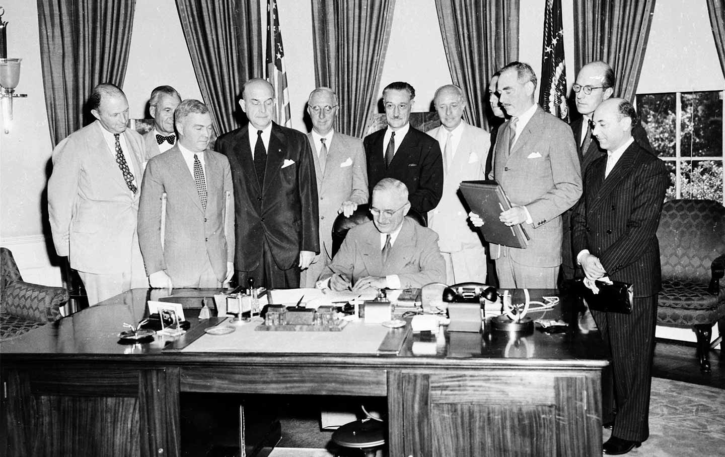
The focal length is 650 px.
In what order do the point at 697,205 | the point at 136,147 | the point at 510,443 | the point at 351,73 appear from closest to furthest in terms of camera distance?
the point at 510,443
the point at 136,147
the point at 697,205
the point at 351,73

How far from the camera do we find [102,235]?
4371mm

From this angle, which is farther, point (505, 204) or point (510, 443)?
point (505, 204)

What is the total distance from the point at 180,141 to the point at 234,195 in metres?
0.53

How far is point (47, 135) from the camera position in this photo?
715cm

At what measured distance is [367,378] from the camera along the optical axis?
8.01 feet

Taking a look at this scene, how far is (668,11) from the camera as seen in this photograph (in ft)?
19.6

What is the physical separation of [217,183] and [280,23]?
141 inches

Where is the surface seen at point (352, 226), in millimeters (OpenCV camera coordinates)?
(-61, -13, 4090)

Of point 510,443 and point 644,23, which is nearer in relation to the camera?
point 510,443

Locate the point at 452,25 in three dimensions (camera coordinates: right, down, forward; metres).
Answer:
(0.92, -2.06, 6.67)

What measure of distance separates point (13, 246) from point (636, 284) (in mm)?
5957

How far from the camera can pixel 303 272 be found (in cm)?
502

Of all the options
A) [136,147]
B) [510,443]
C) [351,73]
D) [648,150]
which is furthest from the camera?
[351,73]

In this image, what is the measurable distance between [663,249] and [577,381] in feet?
13.0

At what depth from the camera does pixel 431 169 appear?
4.71m

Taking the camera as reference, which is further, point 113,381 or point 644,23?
point 644,23

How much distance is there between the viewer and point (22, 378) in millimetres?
2648

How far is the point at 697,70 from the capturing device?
592cm

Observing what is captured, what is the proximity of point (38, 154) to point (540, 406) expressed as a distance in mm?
6472

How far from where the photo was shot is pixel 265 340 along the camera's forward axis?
2.68 metres

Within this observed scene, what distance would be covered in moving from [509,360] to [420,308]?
82 cm

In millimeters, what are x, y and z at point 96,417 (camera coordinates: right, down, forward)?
(-1065, 756, 2621)
